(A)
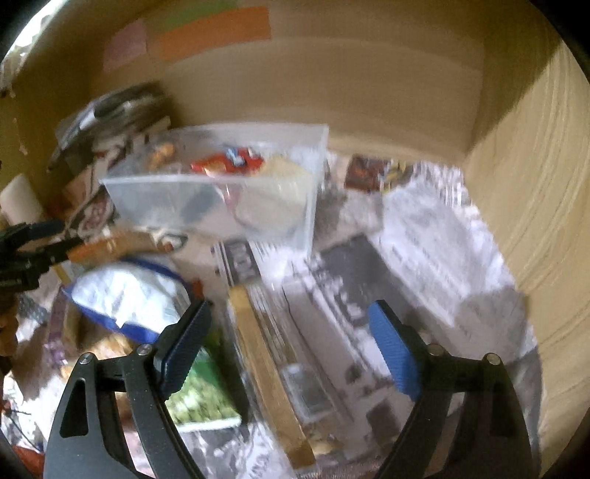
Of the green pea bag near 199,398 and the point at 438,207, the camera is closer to the green pea bag near 199,398.
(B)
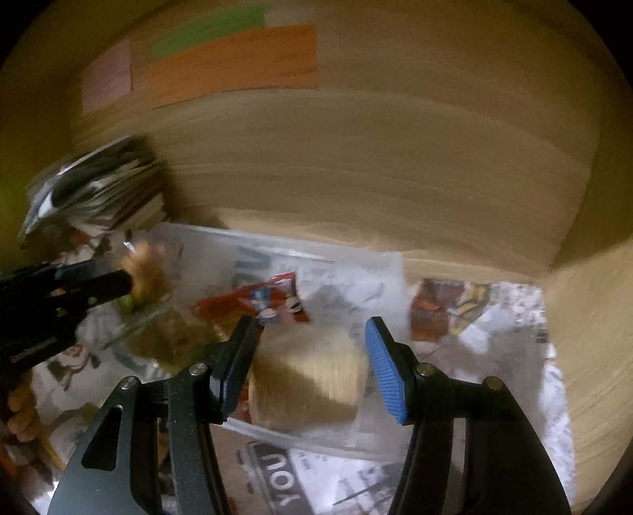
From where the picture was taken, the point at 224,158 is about 233 millimetres away.
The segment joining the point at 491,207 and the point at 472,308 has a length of 113 millimetres.
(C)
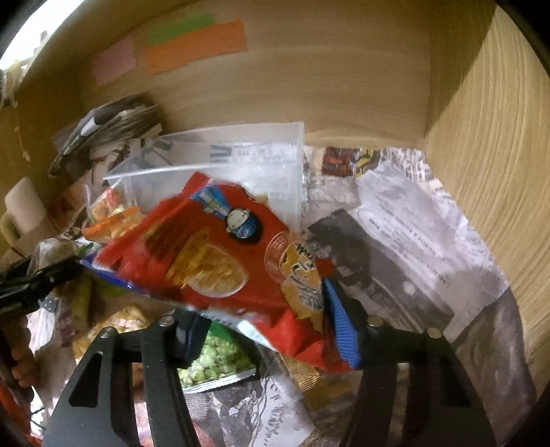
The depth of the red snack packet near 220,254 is 78 millimetres.
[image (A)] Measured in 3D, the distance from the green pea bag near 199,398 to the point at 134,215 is 231 millimetres.
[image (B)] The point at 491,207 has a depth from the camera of 191 millimetres.
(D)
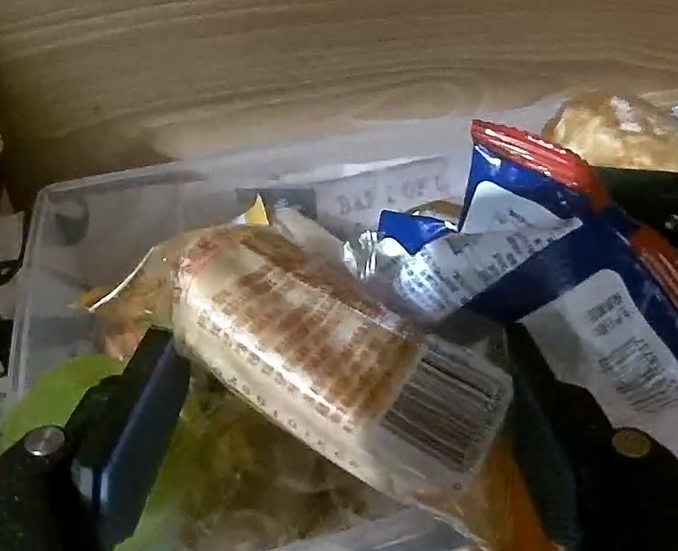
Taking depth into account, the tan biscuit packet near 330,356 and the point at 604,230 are 62 millimetres apart.
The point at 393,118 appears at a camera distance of 291 millimetres.
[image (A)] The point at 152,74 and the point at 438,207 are 523 millimetres apart.
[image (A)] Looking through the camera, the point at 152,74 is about 272 millimetres away.
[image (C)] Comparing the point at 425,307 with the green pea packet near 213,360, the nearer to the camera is the green pea packet near 213,360.
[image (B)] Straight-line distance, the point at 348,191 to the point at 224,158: 134 millimetres.
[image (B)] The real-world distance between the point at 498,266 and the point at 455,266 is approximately 59 millimetres.
